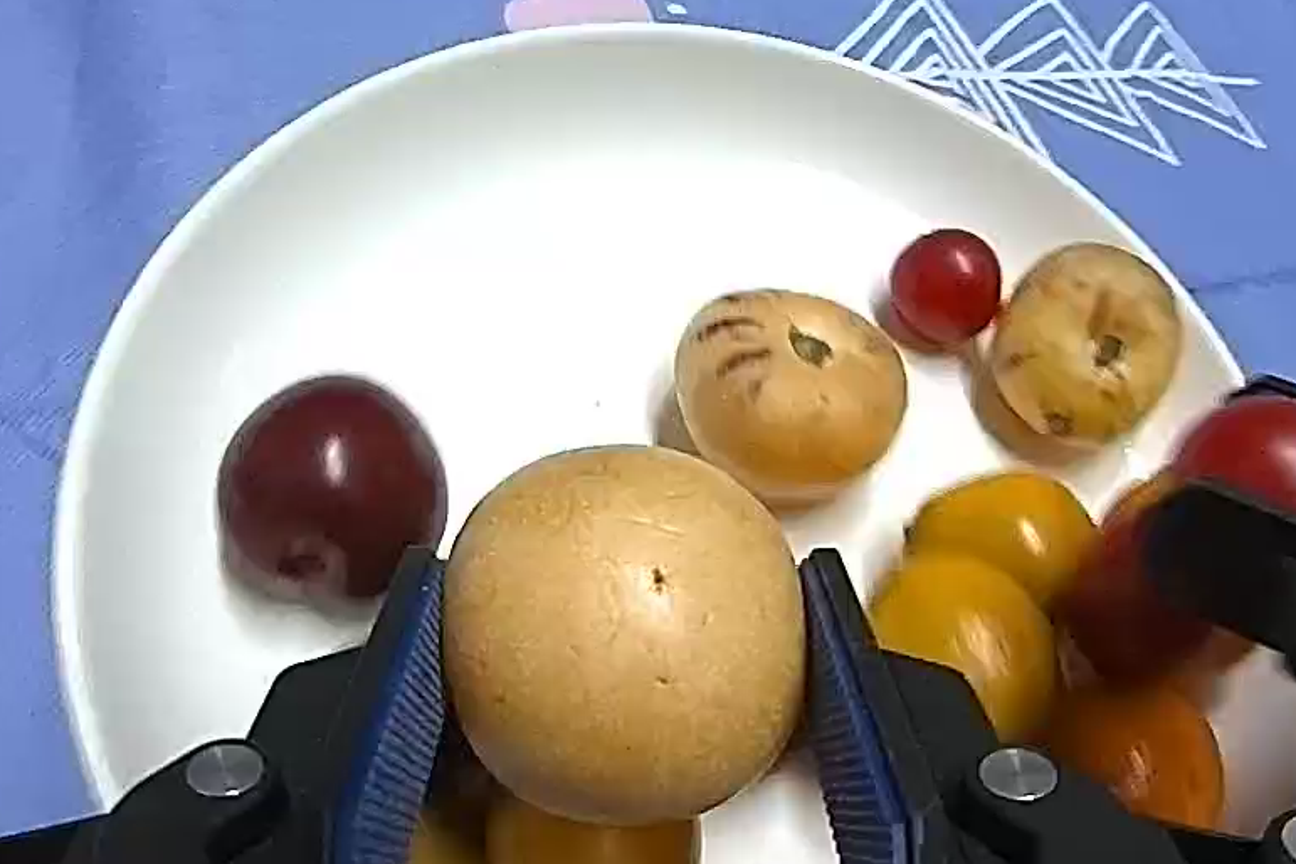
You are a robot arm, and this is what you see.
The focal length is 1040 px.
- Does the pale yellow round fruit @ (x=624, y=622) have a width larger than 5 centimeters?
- No.
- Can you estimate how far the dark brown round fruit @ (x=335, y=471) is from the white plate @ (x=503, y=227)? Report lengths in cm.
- The distance separating the white plate @ (x=503, y=227) and the dark brown round fruit @ (x=335, y=471) is roughly 9.2 centimeters.
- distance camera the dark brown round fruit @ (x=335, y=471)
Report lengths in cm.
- Judging by eye, the dark brown round fruit @ (x=335, y=471) is 16.0 centimeters from the camera.
